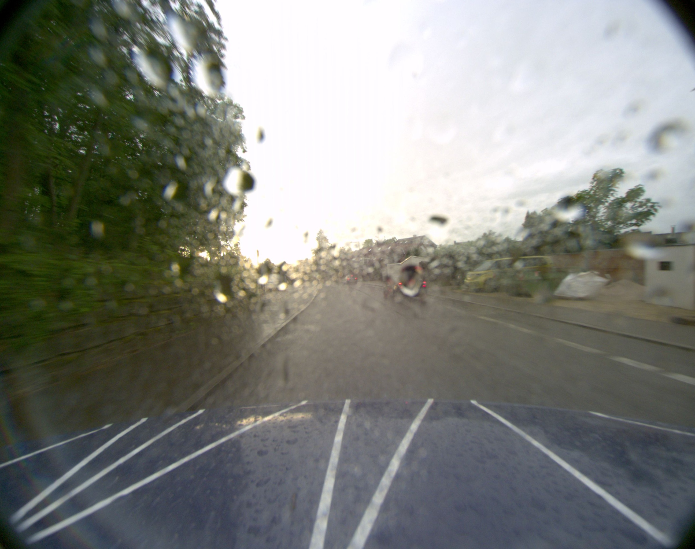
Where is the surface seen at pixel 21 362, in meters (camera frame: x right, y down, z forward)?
(-4.45, 1.16, 3.32)

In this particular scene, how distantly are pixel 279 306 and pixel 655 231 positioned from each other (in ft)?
148

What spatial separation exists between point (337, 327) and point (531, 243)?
1767 centimetres

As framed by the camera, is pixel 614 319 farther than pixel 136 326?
Yes

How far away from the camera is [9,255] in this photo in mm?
3937

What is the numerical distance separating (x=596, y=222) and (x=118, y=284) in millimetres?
28632

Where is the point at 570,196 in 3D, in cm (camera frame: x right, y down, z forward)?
(1932, -700, 2126)

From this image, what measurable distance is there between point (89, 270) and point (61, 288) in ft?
2.66

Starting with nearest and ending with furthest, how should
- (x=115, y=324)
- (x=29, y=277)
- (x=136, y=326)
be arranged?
(x=29, y=277)
(x=115, y=324)
(x=136, y=326)

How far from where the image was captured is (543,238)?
17.7 meters

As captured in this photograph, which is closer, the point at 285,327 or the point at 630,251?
the point at 285,327

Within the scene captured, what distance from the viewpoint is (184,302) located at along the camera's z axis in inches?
273

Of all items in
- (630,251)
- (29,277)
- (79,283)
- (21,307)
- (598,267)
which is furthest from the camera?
(598,267)

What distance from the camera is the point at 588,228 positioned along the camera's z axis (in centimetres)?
1954

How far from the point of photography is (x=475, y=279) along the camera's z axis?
13.7 meters

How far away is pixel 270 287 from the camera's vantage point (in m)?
27.5

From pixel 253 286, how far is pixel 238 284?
4.13 ft

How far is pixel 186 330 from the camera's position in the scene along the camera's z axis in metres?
6.79

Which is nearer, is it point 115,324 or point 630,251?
point 115,324

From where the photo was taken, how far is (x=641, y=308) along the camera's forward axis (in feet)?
24.0

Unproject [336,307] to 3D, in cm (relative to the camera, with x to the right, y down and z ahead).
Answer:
(-66, 155, 1269)

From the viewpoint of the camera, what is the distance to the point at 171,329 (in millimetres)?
6335

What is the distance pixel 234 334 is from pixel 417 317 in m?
5.81
